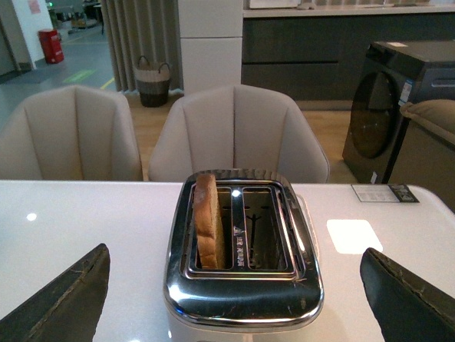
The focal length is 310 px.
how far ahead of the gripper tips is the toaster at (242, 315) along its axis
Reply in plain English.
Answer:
Roughly 3.7 inches ahead of the tips.
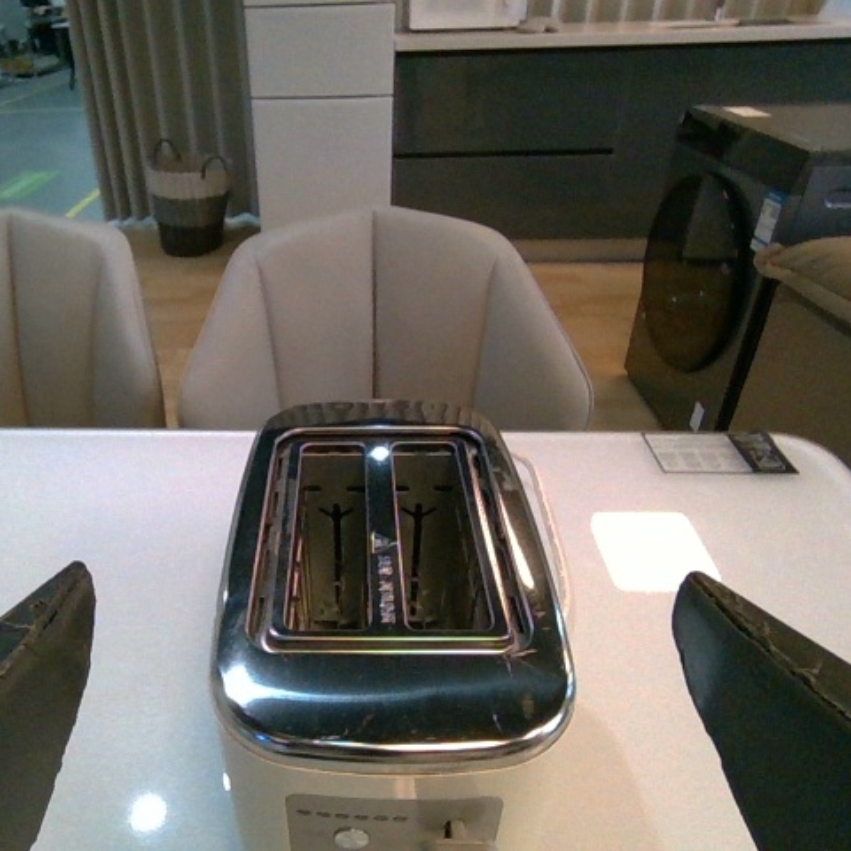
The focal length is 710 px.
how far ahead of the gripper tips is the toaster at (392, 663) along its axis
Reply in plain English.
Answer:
Roughly 4.9 inches ahead of the tips.
